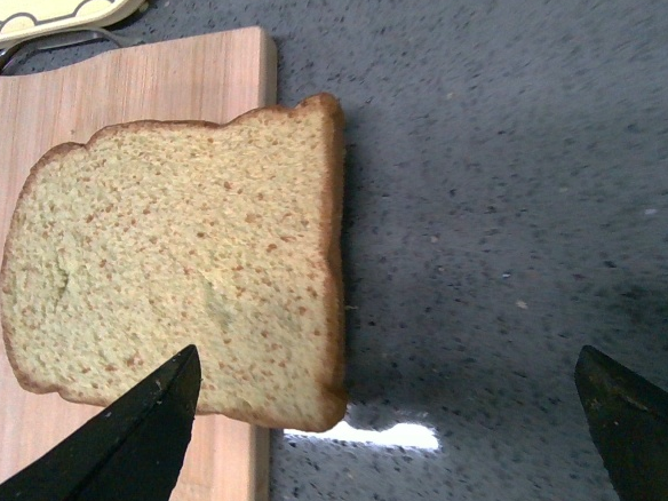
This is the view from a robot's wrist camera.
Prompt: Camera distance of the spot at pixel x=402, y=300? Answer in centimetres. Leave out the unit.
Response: 16.6

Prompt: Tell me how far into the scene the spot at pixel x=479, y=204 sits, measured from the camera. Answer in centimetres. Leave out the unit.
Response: 16.3

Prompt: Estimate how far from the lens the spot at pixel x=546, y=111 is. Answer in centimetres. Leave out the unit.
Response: 16.1

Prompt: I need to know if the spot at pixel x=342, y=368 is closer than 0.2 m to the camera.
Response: Yes

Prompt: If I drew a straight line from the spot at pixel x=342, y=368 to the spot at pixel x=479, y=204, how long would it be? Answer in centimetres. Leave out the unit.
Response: 7.6

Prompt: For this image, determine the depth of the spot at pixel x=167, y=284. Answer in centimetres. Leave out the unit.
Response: 16.1

